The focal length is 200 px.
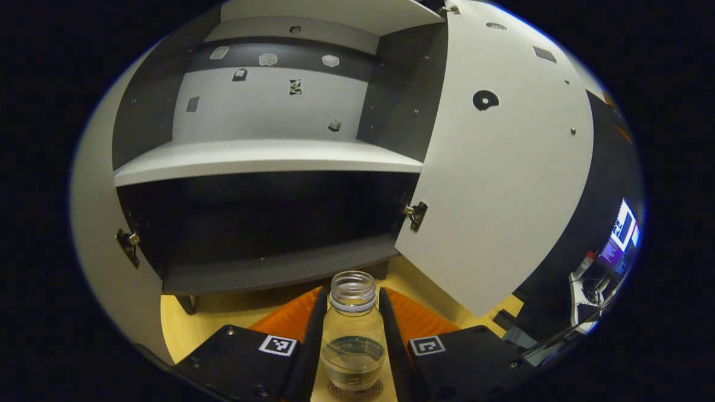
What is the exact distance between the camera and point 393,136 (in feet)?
1.240

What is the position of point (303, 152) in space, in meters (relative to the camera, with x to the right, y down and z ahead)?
(-0.068, -0.070, 0.231)

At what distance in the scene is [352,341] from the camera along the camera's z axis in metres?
0.090

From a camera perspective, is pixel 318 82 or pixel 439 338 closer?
pixel 439 338

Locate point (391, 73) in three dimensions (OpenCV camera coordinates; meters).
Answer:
(0.081, -0.338, 0.354)

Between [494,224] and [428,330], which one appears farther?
[494,224]

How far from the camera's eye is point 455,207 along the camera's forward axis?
0.254m

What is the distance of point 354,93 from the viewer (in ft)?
1.419

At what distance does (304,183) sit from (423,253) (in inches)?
13.85

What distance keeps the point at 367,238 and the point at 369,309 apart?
0.267 m

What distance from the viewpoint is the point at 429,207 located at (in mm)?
292

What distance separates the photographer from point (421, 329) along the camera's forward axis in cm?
7.7

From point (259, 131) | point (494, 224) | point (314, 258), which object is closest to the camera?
point (494, 224)

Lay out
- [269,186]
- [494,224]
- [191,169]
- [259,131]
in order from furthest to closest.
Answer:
[269,186] > [259,131] > [494,224] > [191,169]

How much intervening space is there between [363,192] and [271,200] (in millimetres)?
238

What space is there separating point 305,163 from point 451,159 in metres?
0.203

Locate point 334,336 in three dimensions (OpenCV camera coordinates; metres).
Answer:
(-0.014, 0.096, 0.092)

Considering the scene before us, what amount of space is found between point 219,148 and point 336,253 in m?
0.269

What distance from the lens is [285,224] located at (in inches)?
14.84

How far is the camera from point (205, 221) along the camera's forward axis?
32.2 cm

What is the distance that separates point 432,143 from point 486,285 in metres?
0.258

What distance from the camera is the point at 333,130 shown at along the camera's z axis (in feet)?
1.508

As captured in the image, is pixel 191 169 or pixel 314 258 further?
pixel 314 258
